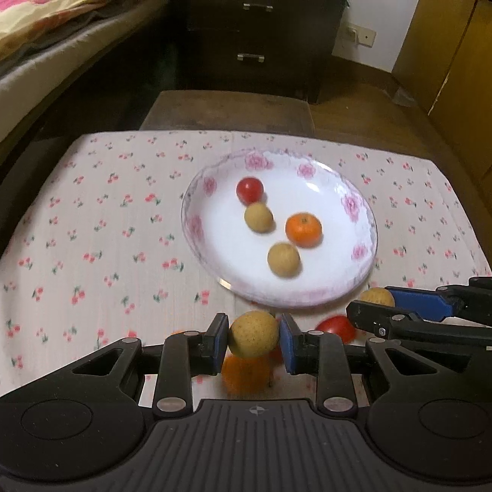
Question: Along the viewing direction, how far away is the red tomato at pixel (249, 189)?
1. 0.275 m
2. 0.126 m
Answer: 1

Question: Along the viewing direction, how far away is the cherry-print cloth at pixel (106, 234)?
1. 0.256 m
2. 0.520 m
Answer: 1

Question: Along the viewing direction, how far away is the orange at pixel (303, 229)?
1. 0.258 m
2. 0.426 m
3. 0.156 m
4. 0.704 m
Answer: 1

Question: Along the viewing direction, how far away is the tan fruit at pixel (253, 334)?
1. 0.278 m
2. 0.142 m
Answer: 2

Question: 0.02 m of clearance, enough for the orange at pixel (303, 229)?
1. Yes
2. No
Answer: 2

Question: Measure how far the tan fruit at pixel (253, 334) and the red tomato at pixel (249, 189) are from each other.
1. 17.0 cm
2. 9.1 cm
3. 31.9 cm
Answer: 1

